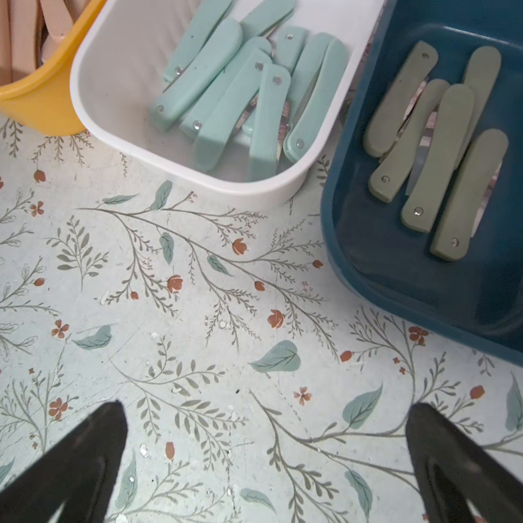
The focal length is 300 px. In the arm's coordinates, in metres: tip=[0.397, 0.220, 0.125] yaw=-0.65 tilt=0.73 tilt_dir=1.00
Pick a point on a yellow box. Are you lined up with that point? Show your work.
Yellow box: pixel (39, 112)
Spot straight below the gripper: (278, 379)
Offset right in the image ≈ -0.168 m
Offset up in the image ≈ 0.169 m
Image right, in the arm's axes = (cos(yaw), sin(yaw)) = (cos(-0.65), sin(-0.65)) = (0.796, -0.605)
Image up, in the arm's axes = (-sin(yaw), cos(yaw)) = (0.605, 0.796)
Move = offset right * image right + offset up * image up = -0.168 * (0.796, -0.605) + 0.169 * (0.605, 0.796) = (-0.031, 0.236) m
Target = tip + move = (0.397, 0.220) + (-0.031, 0.236) = (0.366, 0.456) m
Length of the move = sqrt((-0.031)^2 + 0.236^2) = 0.238 m
Lined up (within 0.02 m)? 0.238 >= 0.02, so no
